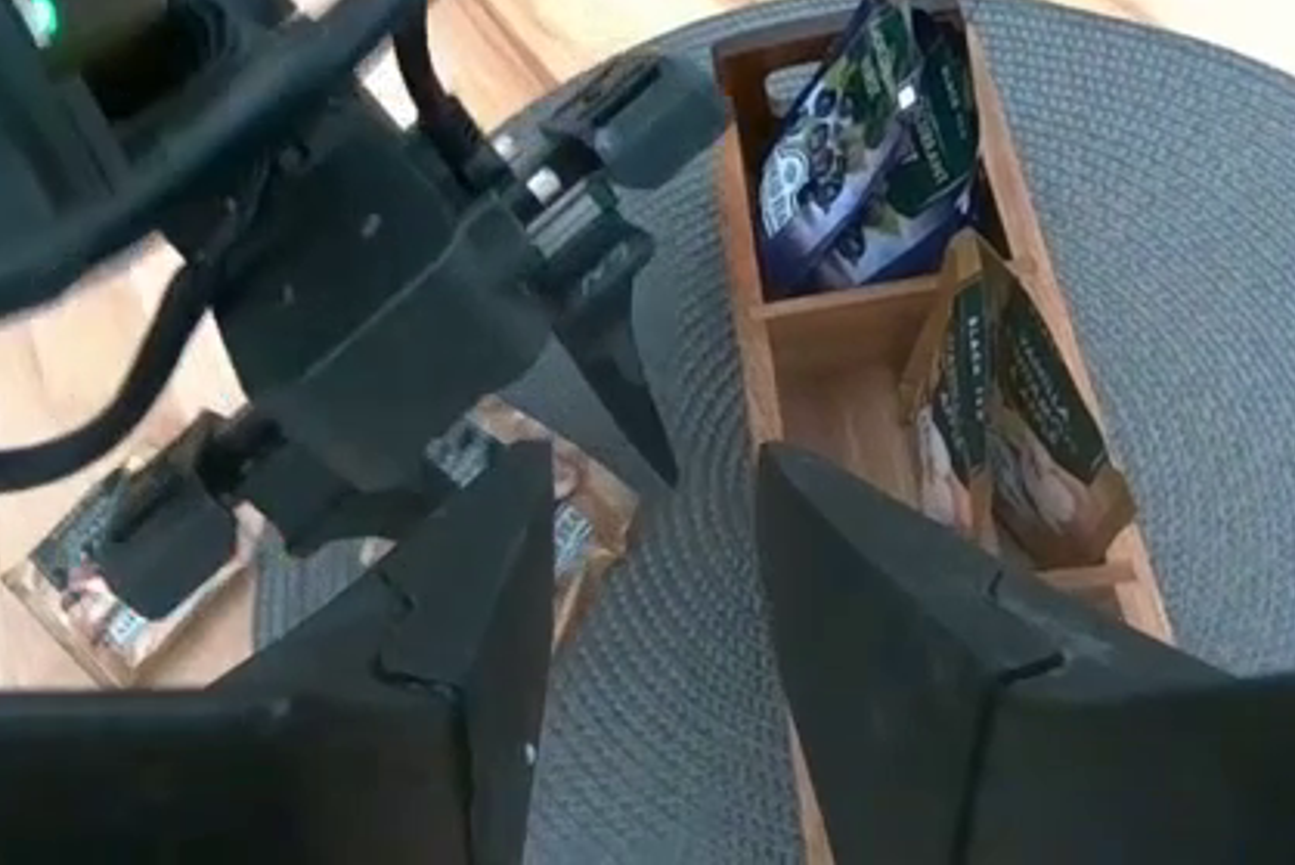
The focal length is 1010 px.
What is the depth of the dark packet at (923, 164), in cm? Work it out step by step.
Actual size ≈ 6.1 cm
Opposite edges: (878, 281), (968, 50)
Size in pixels = √((968 - 878)² + (281 - 50)²) = 248 px
Distance = focal length × actual size / size in pixels = 1010 × 6.1 / 248 = 24.8 cm
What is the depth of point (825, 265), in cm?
26.2
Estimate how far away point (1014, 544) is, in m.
0.22
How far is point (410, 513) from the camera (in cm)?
25.6
